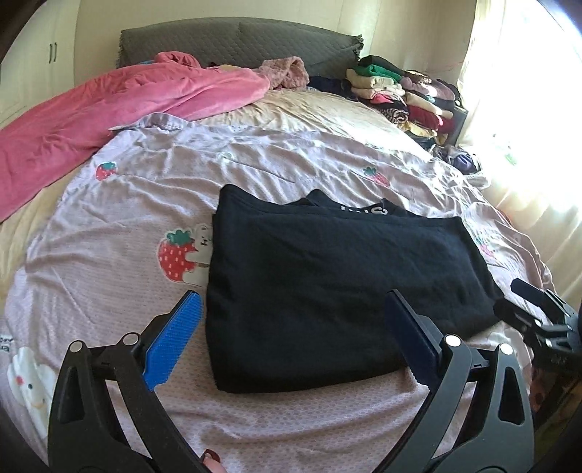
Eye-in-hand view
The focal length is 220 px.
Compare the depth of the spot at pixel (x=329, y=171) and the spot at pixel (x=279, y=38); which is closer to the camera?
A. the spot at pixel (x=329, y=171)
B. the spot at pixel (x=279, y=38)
A

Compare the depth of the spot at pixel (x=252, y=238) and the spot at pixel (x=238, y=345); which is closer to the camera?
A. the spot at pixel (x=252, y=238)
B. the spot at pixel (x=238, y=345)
B

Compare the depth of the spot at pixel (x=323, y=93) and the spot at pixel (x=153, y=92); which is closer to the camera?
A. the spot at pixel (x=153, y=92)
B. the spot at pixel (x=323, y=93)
A

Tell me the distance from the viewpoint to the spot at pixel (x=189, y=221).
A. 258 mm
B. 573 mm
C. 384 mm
A

